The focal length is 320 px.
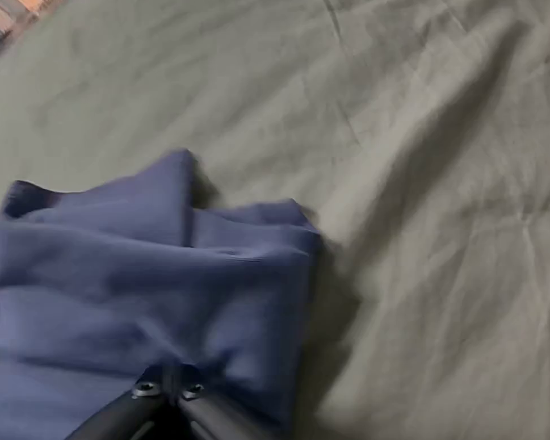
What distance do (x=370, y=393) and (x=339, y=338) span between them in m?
0.025

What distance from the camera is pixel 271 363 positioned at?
10.3 cm

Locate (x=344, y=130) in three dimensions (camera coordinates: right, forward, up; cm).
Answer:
(3.6, 15.6, 4.3)

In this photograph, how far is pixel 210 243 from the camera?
0.437ft

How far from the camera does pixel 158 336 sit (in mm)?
103

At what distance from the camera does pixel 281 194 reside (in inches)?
5.99

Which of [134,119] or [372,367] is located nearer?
[372,367]

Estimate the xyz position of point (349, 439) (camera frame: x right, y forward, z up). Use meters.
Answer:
(0.034, 0.104, -0.080)

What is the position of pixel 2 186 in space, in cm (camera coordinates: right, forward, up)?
(-30.5, 27.2, 4.3)

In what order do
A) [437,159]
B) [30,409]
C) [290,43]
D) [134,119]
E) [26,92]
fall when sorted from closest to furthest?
[30,409]
[437,159]
[290,43]
[134,119]
[26,92]

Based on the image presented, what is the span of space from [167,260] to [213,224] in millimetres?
38

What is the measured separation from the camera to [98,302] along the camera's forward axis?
0.349 feet

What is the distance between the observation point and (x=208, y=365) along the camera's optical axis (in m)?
0.101

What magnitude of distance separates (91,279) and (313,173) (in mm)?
108

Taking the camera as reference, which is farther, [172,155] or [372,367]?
[172,155]

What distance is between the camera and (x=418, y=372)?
0.353 feet

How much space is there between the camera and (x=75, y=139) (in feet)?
0.790

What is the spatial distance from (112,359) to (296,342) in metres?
0.068

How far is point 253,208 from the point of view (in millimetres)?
148

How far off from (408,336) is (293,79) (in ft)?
0.478

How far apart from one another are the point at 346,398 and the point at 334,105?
136 millimetres

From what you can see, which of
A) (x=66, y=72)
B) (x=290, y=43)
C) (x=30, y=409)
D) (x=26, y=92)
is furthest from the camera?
(x=26, y=92)

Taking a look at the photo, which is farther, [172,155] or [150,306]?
[172,155]
